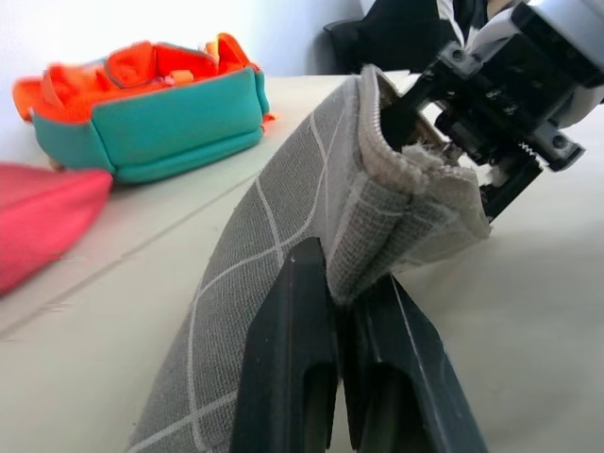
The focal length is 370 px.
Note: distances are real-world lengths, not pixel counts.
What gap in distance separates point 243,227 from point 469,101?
0.111 m

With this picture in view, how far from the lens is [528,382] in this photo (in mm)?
147

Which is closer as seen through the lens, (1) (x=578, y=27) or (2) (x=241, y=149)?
(1) (x=578, y=27)

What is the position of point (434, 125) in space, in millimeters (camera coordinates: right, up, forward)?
(64, 48, 174)

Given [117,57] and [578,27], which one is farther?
[117,57]

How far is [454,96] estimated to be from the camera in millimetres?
158

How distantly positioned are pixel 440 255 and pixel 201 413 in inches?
2.72

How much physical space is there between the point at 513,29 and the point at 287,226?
12.2 cm

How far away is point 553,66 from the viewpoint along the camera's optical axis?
143mm

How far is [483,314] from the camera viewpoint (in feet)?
0.589

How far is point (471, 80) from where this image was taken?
0.150 metres

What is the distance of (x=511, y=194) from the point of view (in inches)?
6.54

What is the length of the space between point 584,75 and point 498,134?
0.035m

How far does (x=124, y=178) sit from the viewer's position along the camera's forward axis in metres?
0.361

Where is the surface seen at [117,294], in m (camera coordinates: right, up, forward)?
(-0.114, -0.043, 0.234)

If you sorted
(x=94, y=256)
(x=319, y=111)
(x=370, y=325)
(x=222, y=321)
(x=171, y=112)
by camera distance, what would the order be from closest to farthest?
(x=370, y=325), (x=222, y=321), (x=319, y=111), (x=94, y=256), (x=171, y=112)

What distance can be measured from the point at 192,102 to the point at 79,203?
0.513ft

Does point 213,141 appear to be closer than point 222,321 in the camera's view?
No

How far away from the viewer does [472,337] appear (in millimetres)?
169

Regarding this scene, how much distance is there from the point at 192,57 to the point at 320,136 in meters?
0.348

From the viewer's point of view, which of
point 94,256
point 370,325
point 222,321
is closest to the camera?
point 370,325

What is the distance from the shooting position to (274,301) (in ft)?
0.212

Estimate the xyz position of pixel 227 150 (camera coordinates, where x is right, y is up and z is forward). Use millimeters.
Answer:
(-80, 87, 423)
